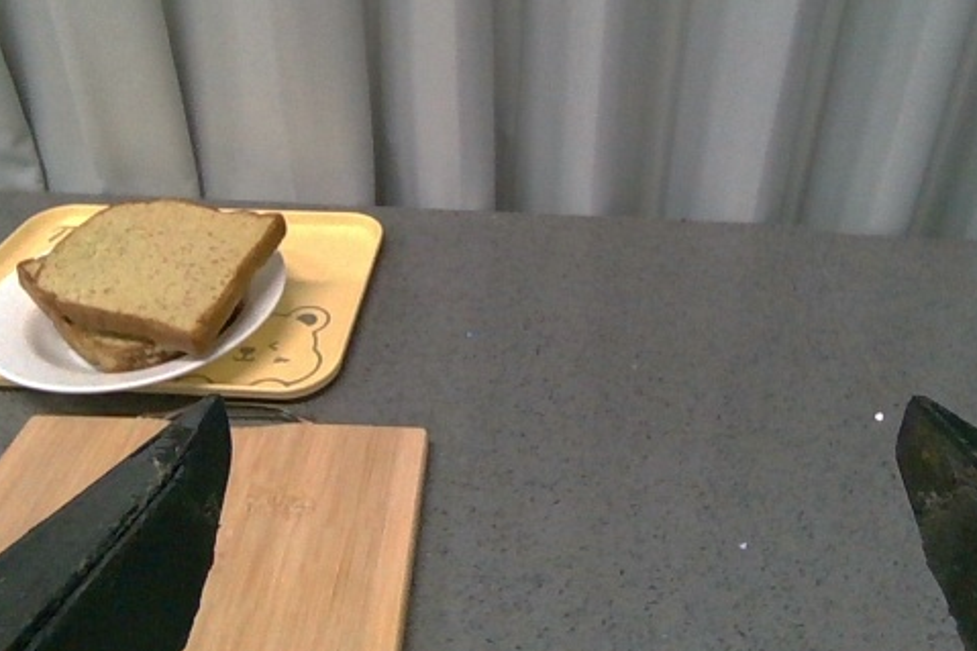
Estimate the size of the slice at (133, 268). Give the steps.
Real size ~ 13.5 cm
Endpoints: (46, 255), (245, 286)
Apparent size = sqrt((245 - 46)**2 + (286 - 255)**2) = 201 px
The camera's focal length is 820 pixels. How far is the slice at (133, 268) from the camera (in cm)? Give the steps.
Depth = focal length * real size / apparent size = 820 * 13.5 / 201 = 55.1 cm
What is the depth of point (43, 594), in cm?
6.7
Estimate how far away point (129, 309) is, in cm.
49.3
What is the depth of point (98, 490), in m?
0.08
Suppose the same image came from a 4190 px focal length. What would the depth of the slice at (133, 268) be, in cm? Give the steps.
Depth = focal length * real size / apparent size = 4190 * 13.5 / 201 = 281.4 cm
